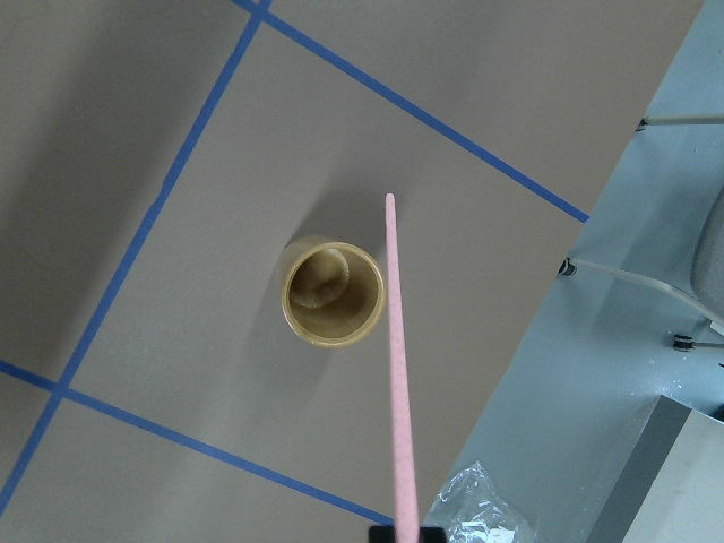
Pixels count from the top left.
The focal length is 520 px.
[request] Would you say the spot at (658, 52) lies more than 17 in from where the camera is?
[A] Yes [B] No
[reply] [A]
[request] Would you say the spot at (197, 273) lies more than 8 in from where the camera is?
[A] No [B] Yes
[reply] [B]
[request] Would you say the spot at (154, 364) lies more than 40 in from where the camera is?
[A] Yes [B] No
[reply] [B]
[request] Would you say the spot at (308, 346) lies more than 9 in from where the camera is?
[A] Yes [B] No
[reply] [A]
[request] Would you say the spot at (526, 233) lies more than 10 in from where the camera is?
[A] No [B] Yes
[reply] [B]
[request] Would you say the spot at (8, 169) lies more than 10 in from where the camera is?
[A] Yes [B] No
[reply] [A]
